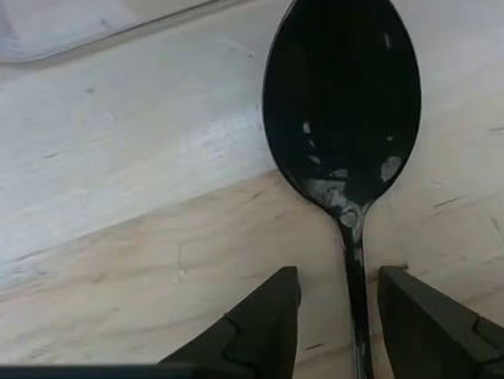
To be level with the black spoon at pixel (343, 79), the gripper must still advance 0.3 inches.
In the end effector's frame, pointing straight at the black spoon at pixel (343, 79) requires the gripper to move up.
